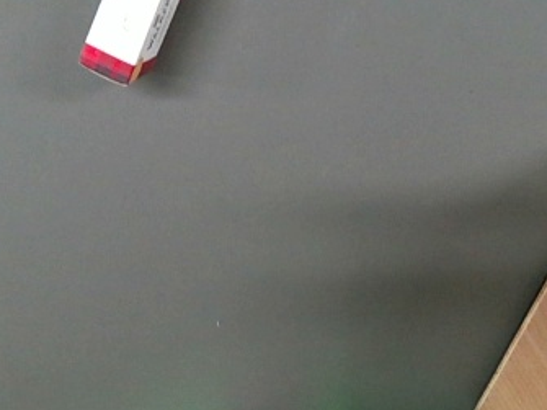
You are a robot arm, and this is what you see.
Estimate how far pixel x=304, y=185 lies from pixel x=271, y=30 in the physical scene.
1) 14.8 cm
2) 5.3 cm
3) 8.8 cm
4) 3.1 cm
1)
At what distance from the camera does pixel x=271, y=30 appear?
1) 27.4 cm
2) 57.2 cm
2)
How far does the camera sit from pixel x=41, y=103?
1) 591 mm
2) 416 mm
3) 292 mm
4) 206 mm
1)
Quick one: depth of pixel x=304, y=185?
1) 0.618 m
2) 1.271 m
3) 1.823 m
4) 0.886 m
1)
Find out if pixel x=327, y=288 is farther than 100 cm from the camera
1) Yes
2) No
2)
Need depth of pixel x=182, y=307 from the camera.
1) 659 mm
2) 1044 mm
1)
